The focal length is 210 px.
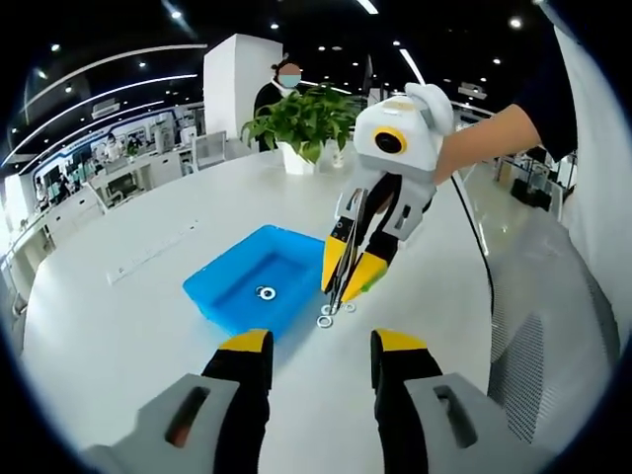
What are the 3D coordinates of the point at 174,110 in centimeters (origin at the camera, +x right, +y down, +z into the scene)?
(-389.2, -341.6, 374.9)

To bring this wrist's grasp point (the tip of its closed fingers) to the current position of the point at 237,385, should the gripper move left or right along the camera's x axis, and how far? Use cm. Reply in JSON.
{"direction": "left", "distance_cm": 3.4}

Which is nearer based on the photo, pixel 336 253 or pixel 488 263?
pixel 336 253

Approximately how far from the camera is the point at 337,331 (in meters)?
0.221

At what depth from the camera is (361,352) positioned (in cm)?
19.7

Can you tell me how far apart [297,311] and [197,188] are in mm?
664

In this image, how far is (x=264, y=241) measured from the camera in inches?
12.51

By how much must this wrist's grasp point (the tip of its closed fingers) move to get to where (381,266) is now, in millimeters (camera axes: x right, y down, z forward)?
(45, -36, 44)

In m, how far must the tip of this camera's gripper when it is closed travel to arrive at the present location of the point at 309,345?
0.107

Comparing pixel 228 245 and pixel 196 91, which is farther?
pixel 196 91

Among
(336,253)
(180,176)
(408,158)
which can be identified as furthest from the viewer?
(180,176)

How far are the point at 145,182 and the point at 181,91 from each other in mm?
3621

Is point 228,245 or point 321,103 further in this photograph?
point 321,103

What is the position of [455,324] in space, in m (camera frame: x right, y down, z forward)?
(0.177, 0.113, 0.213)

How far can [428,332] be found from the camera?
21.0cm

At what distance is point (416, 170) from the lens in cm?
15.7

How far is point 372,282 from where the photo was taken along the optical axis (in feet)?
0.540

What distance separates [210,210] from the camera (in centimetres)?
49.3

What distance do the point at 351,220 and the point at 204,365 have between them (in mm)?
217

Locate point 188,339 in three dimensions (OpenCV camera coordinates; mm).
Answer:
(-159, 122, 193)

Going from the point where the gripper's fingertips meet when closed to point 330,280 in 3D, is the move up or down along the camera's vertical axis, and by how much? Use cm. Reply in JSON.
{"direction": "up", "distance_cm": 2.2}

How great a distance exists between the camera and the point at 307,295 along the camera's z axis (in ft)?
0.824

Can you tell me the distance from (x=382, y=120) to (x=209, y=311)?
0.756ft

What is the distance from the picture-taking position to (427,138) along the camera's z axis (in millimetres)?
132

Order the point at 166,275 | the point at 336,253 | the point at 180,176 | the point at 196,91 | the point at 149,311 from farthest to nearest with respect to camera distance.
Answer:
the point at 196,91
the point at 180,176
the point at 166,275
the point at 149,311
the point at 336,253

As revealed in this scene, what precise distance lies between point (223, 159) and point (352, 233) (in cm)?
258.6

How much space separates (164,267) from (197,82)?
5691 mm
